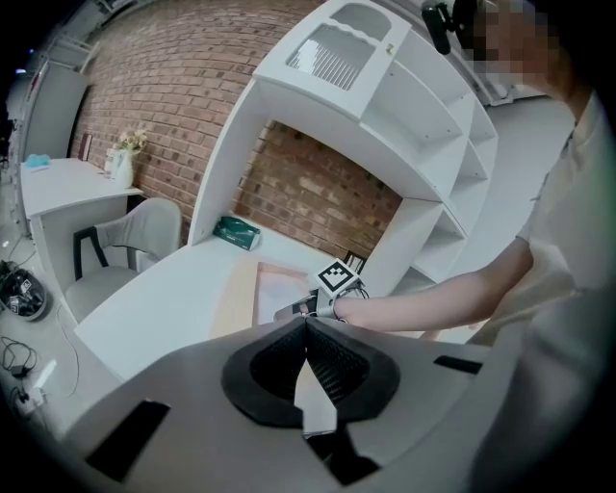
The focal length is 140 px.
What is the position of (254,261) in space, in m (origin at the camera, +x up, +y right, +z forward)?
(-0.037, -0.135, 0.368)

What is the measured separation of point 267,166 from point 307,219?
1.010 feet

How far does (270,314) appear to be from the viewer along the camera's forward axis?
0.32 m

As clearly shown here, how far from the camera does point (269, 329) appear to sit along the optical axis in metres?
0.08

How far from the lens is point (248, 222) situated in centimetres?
58.9

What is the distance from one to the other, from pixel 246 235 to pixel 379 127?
728 millimetres

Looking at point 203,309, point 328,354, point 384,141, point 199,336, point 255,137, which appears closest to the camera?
point 328,354

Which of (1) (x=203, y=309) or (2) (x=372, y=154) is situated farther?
(2) (x=372, y=154)

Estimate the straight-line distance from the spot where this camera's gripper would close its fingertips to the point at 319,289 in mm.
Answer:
152

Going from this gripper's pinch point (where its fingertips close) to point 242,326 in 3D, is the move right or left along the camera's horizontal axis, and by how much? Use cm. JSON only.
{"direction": "left", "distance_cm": 10.4}

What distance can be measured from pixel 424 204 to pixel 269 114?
0.70m

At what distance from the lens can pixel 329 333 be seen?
0.08 m

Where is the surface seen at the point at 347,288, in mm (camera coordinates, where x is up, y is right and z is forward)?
(-76, 78, 258)

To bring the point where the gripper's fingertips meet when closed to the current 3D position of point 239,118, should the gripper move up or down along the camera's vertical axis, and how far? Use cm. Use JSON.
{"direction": "up", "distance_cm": 39.3}

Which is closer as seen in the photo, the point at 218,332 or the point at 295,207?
the point at 218,332

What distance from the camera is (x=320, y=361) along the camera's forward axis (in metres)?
0.08

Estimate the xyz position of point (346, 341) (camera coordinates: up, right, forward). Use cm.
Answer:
(-4.9, 2.1, 6.6)

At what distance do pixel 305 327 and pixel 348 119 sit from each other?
45.0 centimetres

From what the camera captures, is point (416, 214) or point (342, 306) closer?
point (342, 306)

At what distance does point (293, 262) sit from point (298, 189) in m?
0.34

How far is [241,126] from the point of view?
0.32 meters

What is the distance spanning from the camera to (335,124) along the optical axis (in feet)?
1.13

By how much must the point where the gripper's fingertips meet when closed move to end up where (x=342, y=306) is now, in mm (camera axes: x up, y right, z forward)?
(-48, 54, 124)

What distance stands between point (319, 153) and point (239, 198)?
0.42 meters

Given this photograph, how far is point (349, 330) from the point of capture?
0.264 ft

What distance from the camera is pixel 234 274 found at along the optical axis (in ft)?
0.94

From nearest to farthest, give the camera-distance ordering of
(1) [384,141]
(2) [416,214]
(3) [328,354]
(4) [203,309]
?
(3) [328,354], (4) [203,309], (1) [384,141], (2) [416,214]
